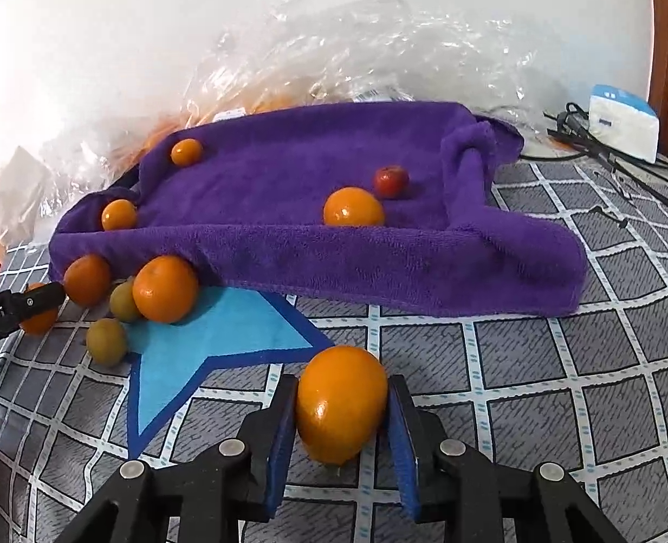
What's the camera depth reading for the red fruit at (390, 180)? In centimeters, please. Format: JSON
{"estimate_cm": 20.2}

How far back from the lens is the towel at (307, 212)? In centimeters, please. Format: JSON
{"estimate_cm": 21.7}

how far the towel at (307, 212) from the red fruit at (390, 180)
In centimeters, please. Format: JSON
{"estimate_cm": 5.7}

